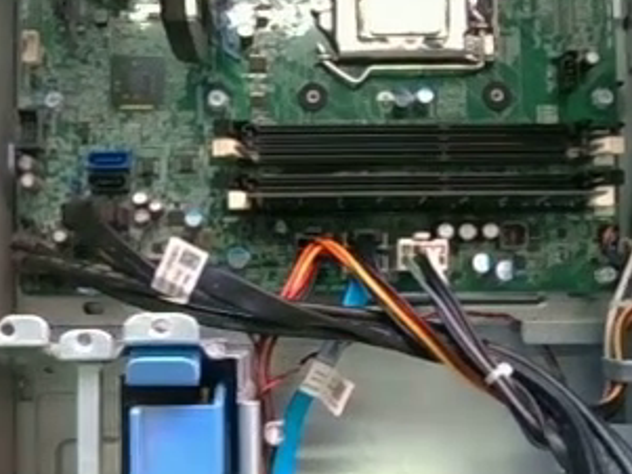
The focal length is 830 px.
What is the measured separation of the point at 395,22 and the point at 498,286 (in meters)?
0.11

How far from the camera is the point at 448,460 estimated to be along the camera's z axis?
348 mm

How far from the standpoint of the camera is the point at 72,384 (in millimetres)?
338

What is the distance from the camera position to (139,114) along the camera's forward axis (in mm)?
339

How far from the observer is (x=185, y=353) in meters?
0.19

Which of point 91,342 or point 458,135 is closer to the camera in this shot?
point 91,342

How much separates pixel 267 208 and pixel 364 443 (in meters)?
0.11

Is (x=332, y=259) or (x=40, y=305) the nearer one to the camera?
(x=332, y=259)

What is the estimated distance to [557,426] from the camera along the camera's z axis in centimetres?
27.5

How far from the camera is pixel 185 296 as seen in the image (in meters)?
0.27

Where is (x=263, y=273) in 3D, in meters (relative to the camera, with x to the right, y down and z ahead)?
(-0.021, 0.015, 0.333)

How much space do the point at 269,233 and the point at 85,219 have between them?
0.08 metres

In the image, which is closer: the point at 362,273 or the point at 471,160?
the point at 362,273

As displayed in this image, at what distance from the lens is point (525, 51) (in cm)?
35.1

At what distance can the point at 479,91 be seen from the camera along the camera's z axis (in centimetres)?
34.8

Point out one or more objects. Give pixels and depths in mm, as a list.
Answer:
- motherboard (402, 53): 343 mm

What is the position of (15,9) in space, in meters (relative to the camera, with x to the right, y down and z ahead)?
(-0.123, -0.093, 0.342)

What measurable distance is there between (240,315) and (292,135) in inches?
3.67
